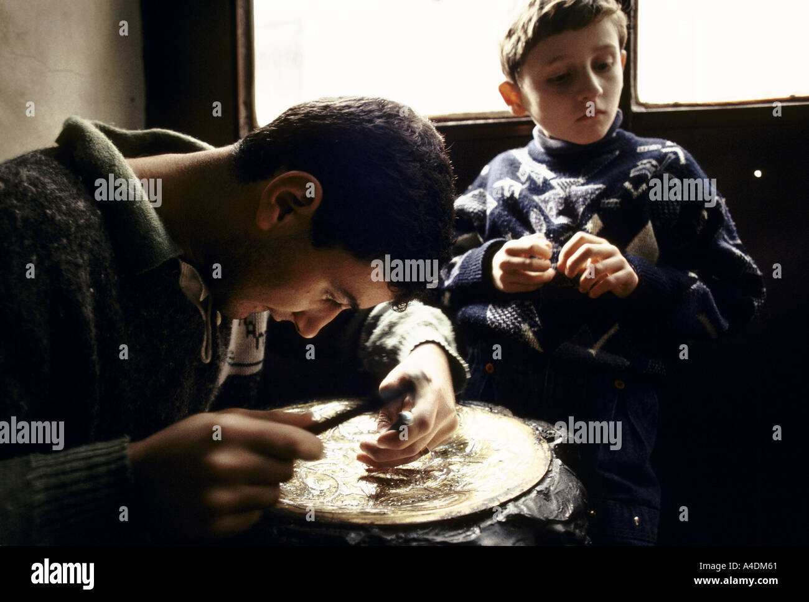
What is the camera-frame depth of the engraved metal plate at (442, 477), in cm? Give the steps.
Edges: (282, 486), (553, 458)
True span parallel to the image plane ≈ 36.8 cm
Span in pixels = √((553 - 282)² + (486 - 458)²) = 272 px
Focal length ≈ 510 px
Depth = focal length · true span / span in pixels = 510 · 36.8 / 272 = 69.0 cm
